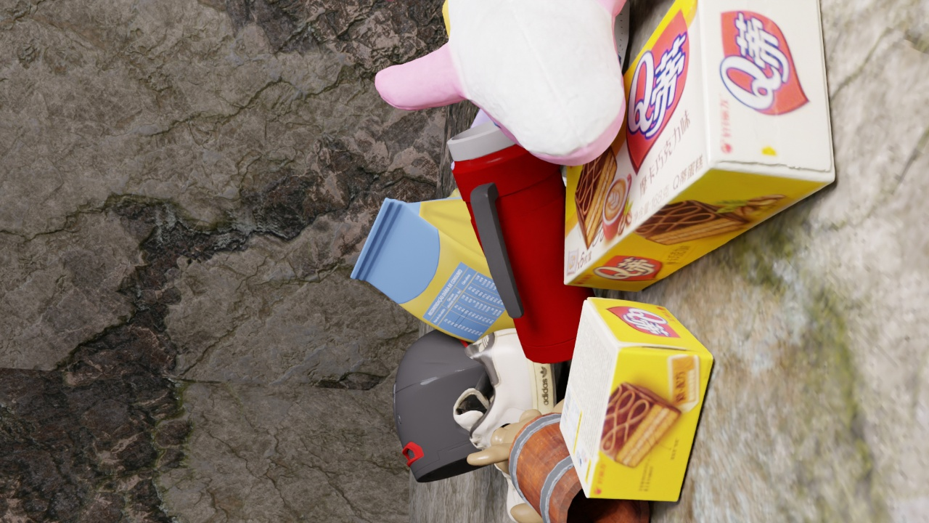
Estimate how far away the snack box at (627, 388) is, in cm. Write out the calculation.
Edges: (636, 301), (636, 499)
Real size ≈ 12.9 cm
Size in the image = 499 - 301 = 198 px
Focal length ≈ 670 px
Depth = focal length × real size / size in the image = 670 × 12.9 / 198 = 43.7 cm
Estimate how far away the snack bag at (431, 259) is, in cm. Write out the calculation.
Edges: (350, 276), (490, 276)
Real size ≈ 14.8 cm
Size in the image = 490 - 350 = 140 px
Depth = focal length × real size / size in the image = 670 × 14.8 / 140 = 70.8 cm
